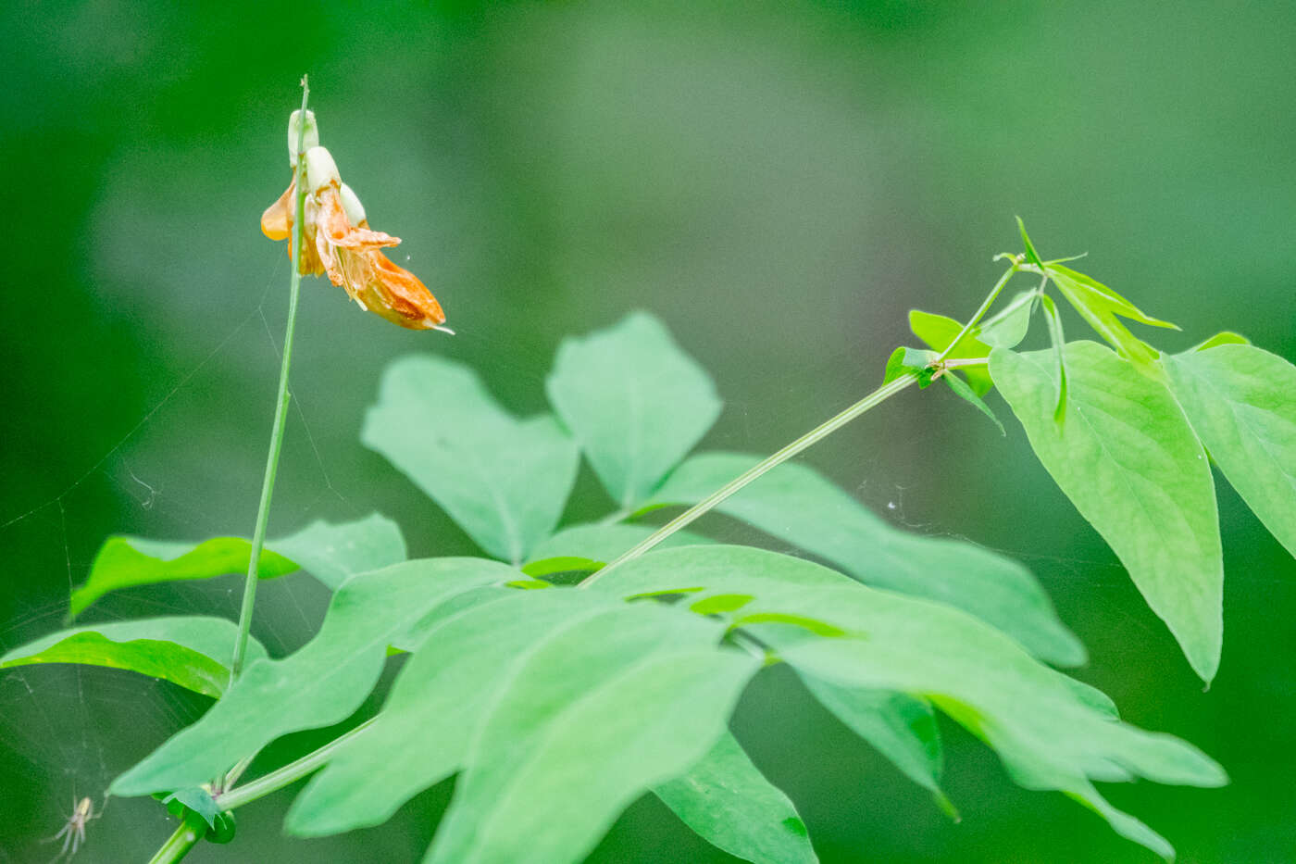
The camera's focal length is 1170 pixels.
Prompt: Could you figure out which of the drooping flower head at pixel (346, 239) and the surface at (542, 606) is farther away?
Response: It would be the drooping flower head at pixel (346, 239).

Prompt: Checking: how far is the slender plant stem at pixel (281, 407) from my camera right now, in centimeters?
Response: Somewhere near 15.1 cm.

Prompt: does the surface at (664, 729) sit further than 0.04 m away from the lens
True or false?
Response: True

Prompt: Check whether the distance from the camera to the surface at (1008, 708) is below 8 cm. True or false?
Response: False

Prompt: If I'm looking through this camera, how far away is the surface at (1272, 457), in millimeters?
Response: 143 mm or so.

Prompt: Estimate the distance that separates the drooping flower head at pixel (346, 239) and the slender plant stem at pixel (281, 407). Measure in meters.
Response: Close to 0.029 m.

